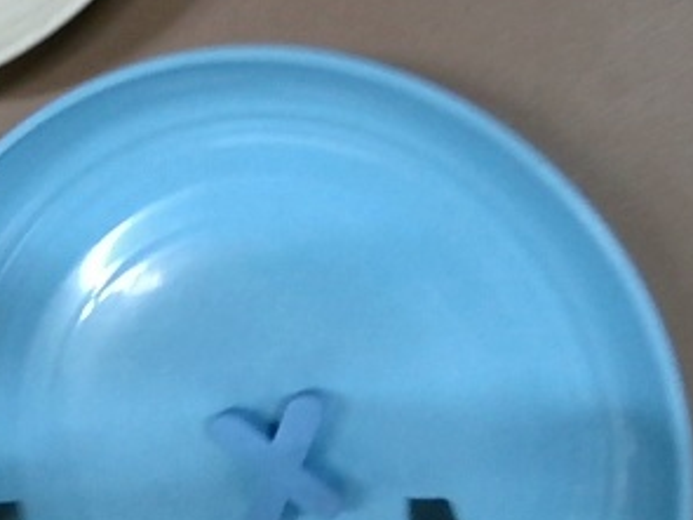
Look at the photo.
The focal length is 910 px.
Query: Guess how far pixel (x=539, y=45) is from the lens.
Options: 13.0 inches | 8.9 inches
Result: 8.9 inches
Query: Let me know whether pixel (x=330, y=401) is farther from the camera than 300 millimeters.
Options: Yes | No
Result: No
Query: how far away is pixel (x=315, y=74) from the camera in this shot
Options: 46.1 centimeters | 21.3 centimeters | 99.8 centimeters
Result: 21.3 centimeters
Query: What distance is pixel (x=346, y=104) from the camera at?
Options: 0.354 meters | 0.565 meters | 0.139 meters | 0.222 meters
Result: 0.222 meters
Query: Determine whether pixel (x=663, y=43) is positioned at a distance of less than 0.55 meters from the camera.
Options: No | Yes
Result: Yes
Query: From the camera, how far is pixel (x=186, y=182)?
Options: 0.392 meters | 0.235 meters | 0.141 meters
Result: 0.235 meters
